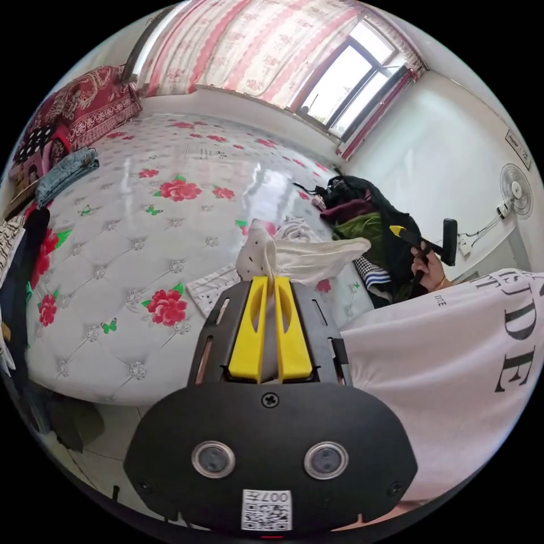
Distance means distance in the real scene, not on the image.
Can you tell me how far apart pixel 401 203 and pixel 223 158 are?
6.424 feet

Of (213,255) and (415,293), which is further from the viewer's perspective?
(415,293)

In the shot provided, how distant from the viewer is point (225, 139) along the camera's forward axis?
931 millimetres

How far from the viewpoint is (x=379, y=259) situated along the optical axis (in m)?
0.686

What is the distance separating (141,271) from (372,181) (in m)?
2.510

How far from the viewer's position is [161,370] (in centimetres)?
21.7

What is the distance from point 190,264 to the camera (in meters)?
0.357

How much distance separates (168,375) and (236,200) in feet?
1.928

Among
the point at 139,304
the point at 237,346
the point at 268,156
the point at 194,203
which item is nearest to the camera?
the point at 237,346

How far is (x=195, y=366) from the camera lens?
0.061 meters

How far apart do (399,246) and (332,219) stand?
36.9 cm

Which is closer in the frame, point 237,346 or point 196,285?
point 237,346

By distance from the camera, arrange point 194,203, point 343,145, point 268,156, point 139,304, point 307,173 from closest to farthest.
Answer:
point 139,304 < point 194,203 < point 268,156 < point 307,173 < point 343,145

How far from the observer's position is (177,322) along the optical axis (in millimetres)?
279

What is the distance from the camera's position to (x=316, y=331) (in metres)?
0.078

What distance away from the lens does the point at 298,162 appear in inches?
51.26

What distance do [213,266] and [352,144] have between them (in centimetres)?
251.4

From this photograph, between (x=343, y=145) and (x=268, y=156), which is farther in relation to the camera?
(x=343, y=145)

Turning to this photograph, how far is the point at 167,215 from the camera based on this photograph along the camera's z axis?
39.5cm

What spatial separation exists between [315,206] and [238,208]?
506mm

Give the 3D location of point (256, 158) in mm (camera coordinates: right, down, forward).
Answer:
(-112, -791, 908)

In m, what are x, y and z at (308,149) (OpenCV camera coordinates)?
(0.484, -1.744, 1.761)

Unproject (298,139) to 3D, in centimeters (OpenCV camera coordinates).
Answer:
(33.1, -177.4, 160.4)
